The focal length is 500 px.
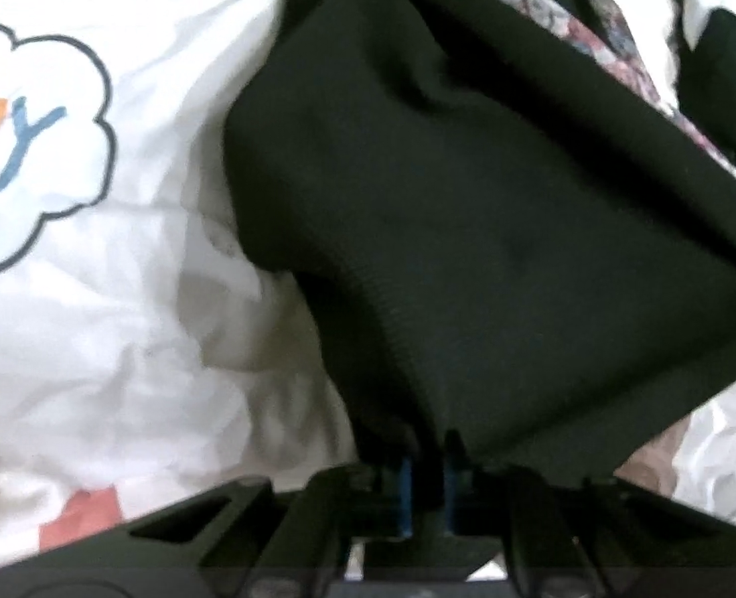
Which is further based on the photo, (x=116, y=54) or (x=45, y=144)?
(x=116, y=54)

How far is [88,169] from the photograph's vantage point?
0.586 feet

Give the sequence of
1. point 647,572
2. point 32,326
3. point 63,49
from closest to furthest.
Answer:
point 647,572, point 32,326, point 63,49

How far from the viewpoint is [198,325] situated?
189 mm

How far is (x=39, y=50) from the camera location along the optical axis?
176mm

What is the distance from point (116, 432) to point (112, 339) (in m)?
0.035

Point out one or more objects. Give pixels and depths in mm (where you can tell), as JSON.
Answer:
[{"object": "black garment", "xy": [493, 230]}, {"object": "white quilt", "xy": [91, 324], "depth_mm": 167}]

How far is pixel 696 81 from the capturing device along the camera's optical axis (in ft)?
1.311

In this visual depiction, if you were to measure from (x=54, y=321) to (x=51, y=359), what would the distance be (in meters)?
0.014

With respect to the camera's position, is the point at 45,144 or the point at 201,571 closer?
the point at 201,571

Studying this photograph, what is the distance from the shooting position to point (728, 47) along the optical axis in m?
0.386

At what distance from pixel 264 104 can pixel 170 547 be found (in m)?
0.173

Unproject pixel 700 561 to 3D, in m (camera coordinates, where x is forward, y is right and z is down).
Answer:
(0.055, 0.050, 0.040)

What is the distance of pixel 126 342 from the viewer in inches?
6.78

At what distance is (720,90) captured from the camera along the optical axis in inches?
14.97

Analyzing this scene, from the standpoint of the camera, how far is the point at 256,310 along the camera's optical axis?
0.200 meters

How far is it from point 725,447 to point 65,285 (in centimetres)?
46.9

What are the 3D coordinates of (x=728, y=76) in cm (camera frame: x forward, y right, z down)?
(38.0, 36.7, -24.4)
